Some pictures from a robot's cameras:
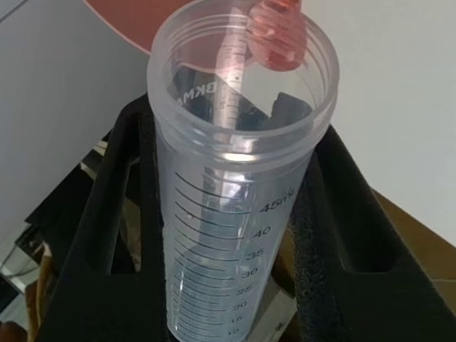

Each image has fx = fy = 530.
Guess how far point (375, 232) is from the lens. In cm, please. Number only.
9.0
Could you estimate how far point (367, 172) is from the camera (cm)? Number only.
38.2
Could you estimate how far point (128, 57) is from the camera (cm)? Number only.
67.6
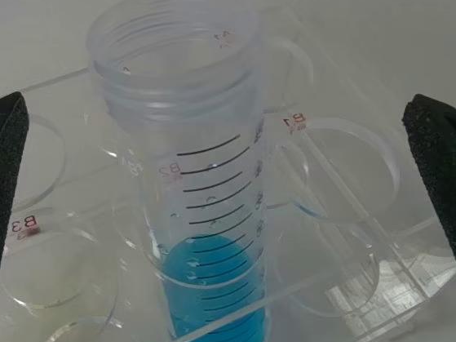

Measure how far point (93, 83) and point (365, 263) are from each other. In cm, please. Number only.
13.6
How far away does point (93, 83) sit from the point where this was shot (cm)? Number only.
23.3
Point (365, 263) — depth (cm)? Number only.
20.1
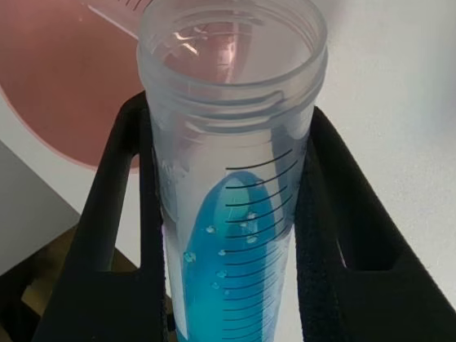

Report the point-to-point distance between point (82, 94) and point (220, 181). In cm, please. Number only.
21.0
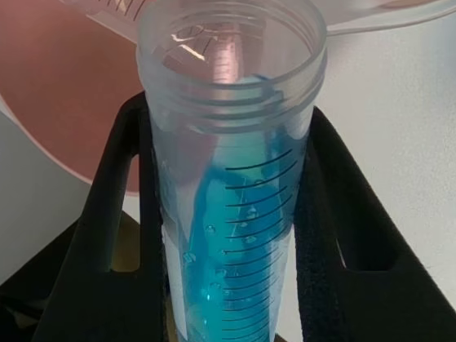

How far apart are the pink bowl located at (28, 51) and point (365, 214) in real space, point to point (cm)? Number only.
22.4
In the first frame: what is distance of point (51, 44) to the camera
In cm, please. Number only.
48.6
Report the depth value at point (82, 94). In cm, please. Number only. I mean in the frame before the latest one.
29.2
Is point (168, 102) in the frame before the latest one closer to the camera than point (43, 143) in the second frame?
Yes
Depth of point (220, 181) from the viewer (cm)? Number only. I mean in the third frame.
10.4
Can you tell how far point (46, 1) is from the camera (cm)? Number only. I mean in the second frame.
26.2
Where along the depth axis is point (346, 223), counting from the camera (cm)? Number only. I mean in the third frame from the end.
20.9
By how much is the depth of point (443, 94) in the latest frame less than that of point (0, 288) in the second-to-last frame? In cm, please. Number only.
63.0
